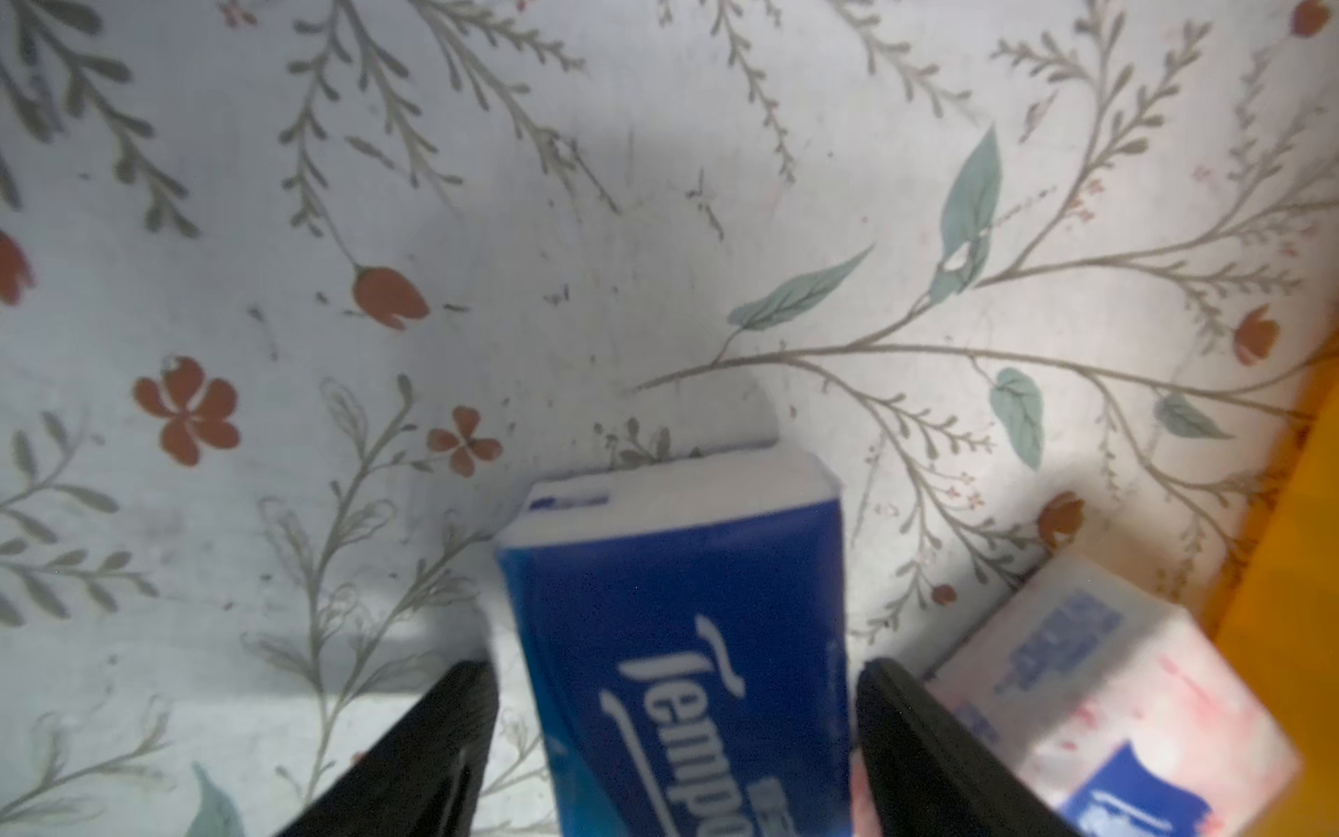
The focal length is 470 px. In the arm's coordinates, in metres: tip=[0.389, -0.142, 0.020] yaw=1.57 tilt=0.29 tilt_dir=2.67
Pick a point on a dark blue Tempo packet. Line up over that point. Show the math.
Dark blue Tempo packet: pixel (671, 570)
Going straight down, the gripper lands at: (669, 683)
Gap right in the picture: about -0.002 m
Gap up in the picture: about 0.036 m
Picture right, in the arm's axes = (cos(yaw), sin(yaw)) = (cos(1.57), sin(1.57)) = (0.001, 1.000)
Picture up, in the arm's axes = (-sin(yaw), cos(yaw)) = (-1.000, 0.001)
Move = gap right * picture right + gap up * picture up = -0.002 * (0.001, 1.000) + 0.036 * (-1.000, 0.001) = (-0.036, -0.002) m
Goal = tip + move = (0.389, -0.142) + (-0.036, -0.002) = (0.353, -0.144) m
Distance to move = sqrt((-0.036)^2 + (-0.002)^2) = 0.036 m
Lined up before the move (within 0.02 m)? 0.036 >= 0.02, so no
